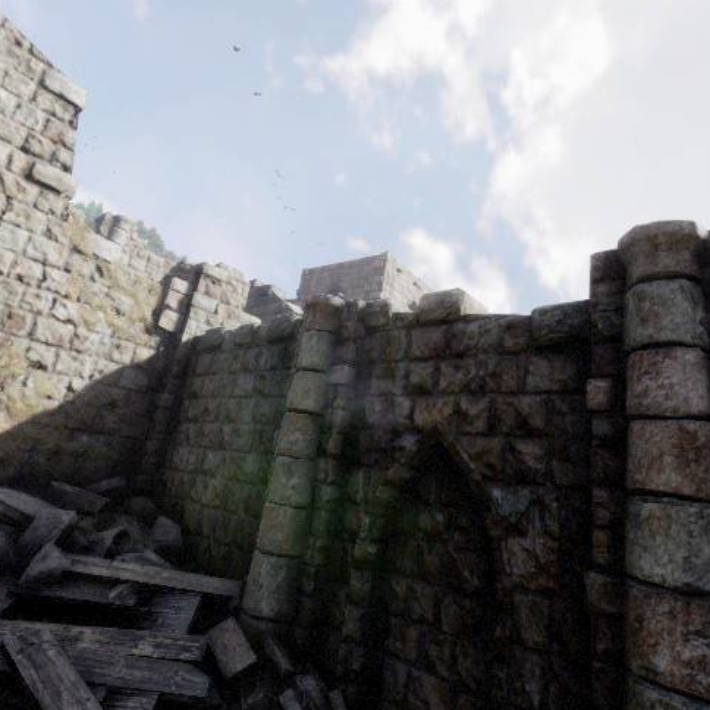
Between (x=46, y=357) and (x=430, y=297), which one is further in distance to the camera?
(x=46, y=357)

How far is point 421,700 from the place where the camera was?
5.24 meters

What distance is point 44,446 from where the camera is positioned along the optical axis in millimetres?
9063

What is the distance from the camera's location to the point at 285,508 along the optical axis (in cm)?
643

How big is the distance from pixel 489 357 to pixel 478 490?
4.96 ft

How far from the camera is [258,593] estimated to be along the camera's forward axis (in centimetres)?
620

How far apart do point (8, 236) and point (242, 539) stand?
681cm

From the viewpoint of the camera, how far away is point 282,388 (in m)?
8.08

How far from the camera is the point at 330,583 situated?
6198 mm

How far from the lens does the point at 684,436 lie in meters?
3.50

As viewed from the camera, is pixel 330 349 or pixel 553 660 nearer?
pixel 553 660

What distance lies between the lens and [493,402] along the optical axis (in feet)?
17.4

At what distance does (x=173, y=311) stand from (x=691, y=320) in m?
9.83

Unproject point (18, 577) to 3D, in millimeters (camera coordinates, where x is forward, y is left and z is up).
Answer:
(6376, 4129, -2719)

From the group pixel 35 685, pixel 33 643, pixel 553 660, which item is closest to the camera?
pixel 553 660

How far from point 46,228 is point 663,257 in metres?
10.2

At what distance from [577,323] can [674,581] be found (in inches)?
96.2

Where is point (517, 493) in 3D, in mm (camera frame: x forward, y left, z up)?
(4831, -1689, -1415)

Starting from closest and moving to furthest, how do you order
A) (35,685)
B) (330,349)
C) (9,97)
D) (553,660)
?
(553,660)
(35,685)
(330,349)
(9,97)

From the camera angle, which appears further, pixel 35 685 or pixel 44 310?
pixel 44 310

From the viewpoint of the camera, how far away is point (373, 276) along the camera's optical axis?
77.3 feet

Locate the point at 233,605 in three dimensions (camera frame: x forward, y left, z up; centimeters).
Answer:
(648, 153, -322)

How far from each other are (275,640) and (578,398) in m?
4.56
